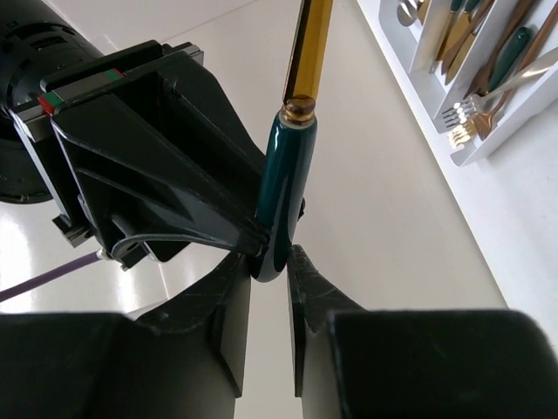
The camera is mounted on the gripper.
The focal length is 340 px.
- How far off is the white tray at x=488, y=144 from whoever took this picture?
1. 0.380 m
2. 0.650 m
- 1
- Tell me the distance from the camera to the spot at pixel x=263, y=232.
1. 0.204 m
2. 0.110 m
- 2
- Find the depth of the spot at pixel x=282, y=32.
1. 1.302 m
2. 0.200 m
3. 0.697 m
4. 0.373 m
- 3
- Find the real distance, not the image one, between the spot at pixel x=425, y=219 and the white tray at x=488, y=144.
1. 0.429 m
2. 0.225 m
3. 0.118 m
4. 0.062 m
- 2
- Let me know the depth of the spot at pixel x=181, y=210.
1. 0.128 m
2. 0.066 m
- 1
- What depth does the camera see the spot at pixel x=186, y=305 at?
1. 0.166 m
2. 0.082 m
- 2
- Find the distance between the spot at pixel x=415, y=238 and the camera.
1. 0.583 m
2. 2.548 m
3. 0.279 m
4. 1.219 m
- 1
